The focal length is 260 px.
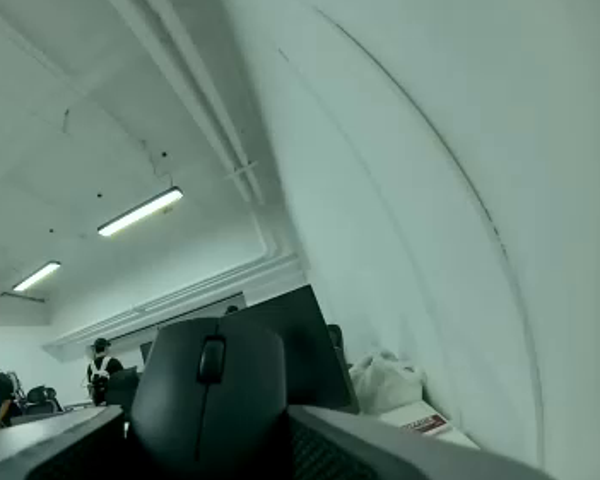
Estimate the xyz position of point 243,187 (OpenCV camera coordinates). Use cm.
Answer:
(-66.8, -66.4, 315.2)

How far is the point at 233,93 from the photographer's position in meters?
2.29

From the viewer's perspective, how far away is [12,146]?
1.37 meters

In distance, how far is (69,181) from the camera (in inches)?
82.92

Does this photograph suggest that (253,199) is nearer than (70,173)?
No

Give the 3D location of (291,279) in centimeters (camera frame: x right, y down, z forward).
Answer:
(-10.4, 53.0, 354.9)

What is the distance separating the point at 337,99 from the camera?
732mm

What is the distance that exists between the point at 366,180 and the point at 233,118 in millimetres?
2231

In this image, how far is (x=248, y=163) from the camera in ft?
9.24

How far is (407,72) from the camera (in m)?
0.42

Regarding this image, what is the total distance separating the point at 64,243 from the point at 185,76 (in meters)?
3.09

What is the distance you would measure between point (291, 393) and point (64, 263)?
439.3 centimetres

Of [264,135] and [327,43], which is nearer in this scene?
[327,43]

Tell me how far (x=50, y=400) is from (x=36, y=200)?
7.465ft

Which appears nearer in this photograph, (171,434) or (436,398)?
(171,434)

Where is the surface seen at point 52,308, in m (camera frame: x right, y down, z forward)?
(-4.351, 1.163, 3.104)

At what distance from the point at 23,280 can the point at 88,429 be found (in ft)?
13.43

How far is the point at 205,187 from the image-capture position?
11.225 ft

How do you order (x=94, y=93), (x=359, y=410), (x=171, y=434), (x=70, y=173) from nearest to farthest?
1. (x=171, y=434)
2. (x=359, y=410)
3. (x=94, y=93)
4. (x=70, y=173)

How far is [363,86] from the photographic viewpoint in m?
0.57

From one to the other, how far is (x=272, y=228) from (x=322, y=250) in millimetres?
1650

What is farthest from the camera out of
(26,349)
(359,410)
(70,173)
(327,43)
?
(26,349)

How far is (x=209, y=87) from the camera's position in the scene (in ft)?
5.74
